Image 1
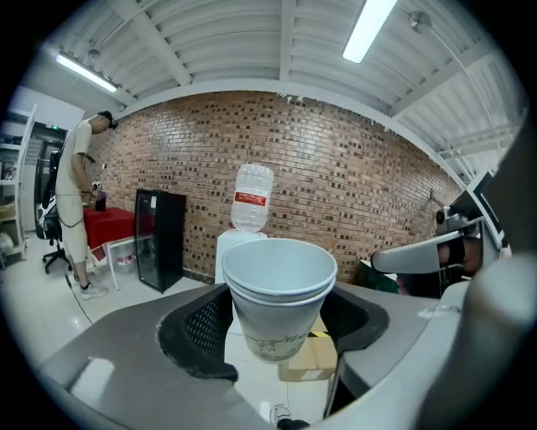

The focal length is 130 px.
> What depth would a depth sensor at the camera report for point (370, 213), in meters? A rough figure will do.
Around 1.2 meters.
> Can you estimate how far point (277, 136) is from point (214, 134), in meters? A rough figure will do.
Around 0.7 meters, point to point.
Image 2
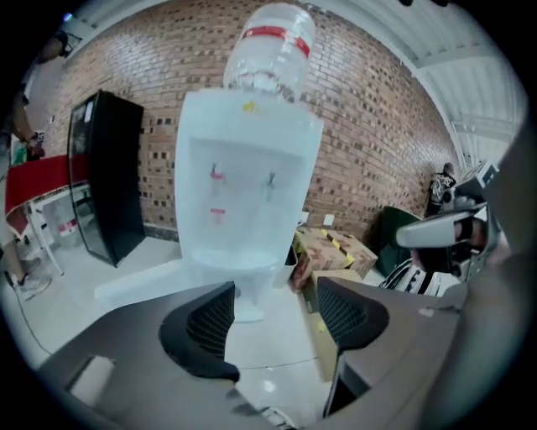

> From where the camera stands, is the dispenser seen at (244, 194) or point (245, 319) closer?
the dispenser seen at (244, 194)
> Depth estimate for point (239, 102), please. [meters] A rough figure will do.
Roughly 0.2 meters from the viewpoint.
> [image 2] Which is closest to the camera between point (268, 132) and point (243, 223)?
Point (268, 132) is closer to the camera.
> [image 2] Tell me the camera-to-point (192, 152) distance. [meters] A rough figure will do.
That's 0.2 meters.
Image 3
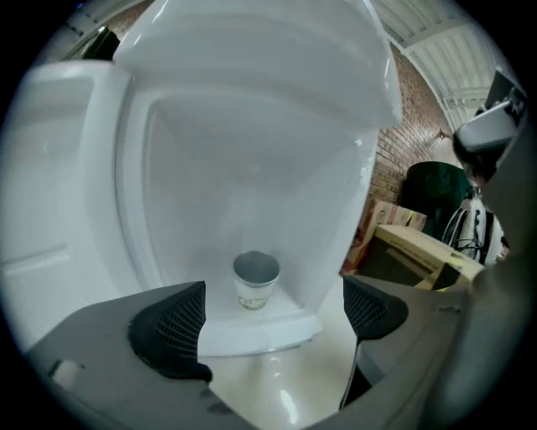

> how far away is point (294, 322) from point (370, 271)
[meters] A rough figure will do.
Roughly 0.3 meters in a straight line.
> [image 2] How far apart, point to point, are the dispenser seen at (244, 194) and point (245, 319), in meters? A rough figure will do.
approx 0.6 meters
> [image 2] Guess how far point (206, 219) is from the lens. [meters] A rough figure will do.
0.3 meters from the camera.
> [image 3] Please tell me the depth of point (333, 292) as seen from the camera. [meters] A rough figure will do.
I'd estimate 0.3 meters.
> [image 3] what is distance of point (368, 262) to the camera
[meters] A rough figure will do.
Estimated at 0.4 meters.
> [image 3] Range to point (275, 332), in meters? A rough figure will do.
Depth: 0.2 meters.
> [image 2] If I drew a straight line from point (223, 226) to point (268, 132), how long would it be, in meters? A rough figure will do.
0.2 meters
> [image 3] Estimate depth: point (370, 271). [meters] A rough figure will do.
0.3 meters.
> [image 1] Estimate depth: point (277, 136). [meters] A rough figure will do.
1.2 meters from the camera.
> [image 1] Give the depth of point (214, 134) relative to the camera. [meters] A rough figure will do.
Estimated at 1.2 meters.
